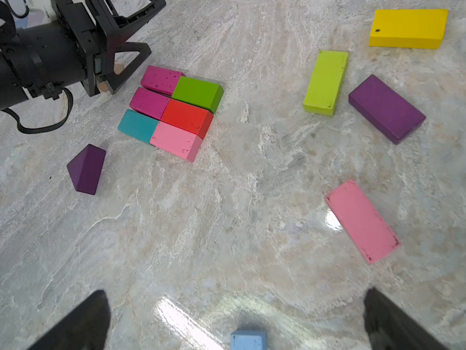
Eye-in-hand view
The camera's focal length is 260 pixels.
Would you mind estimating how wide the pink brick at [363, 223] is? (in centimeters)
2.9 centimeters, roughly.
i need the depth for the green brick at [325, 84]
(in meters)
Roughly 0.260 meters from the viewpoint.
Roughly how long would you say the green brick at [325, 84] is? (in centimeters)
6.3 centimeters or so.
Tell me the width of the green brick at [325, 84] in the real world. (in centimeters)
The green brick at [325, 84]: about 3.0 centimeters.
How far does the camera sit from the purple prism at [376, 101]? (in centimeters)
That's 23.8 centimeters.
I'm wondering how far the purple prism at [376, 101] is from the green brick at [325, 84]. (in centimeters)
approx 5.0 centimeters
